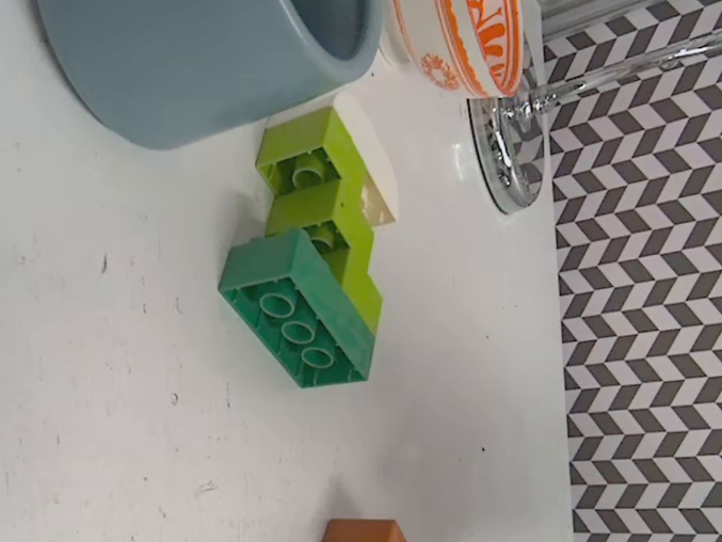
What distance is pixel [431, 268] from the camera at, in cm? 46.9cm
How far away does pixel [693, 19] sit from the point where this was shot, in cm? 85.4cm
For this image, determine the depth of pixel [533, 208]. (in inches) 29.0in
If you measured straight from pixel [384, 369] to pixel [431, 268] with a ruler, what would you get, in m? 0.099m
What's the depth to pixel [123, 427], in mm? 206mm
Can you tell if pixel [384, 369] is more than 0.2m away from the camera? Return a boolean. true
